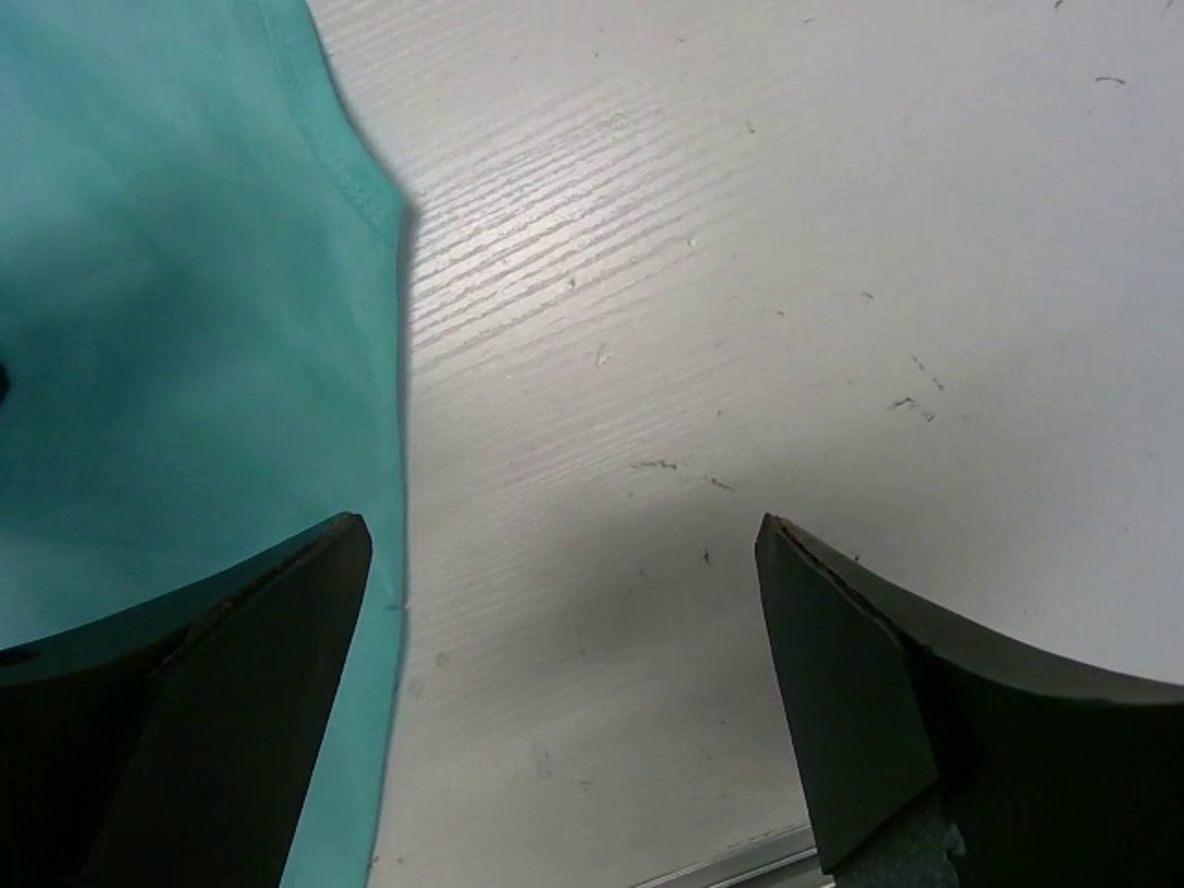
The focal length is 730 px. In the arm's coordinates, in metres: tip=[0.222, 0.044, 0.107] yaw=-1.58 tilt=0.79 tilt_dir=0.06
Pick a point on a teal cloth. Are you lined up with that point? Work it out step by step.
Teal cloth: pixel (198, 213)
Where the gripper would land if lowered straight down: (594, 474)
Gap right in the picture ≈ -0.134 m
Gap up in the picture ≈ 0.088 m
Picture right, in the arm's axes = (cos(yaw), sin(yaw)) = (cos(-1.58), sin(-1.58)) = (-0.009, -1.000)
Picture up, in the arm's axes = (-sin(yaw), cos(yaw)) = (1.000, -0.009)
Move = gap right * picture right + gap up * picture up = -0.134 * (-0.009, -1.000) + 0.088 * (1.000, -0.009) = (0.089, 0.133) m
Goal = tip + move = (0.222, 0.044) + (0.089, 0.133) = (0.311, 0.177) m
Distance to move = sqrt(0.089^2 + 0.133^2) = 0.160 m
Lined up (within 0.02 m)? 0.160 >= 0.02, so no
